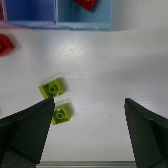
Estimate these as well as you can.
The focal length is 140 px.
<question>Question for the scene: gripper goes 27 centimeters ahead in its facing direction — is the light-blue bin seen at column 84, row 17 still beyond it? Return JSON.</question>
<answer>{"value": false}</answer>
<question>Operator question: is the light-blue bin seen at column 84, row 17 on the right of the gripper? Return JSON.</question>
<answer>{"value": false}</answer>
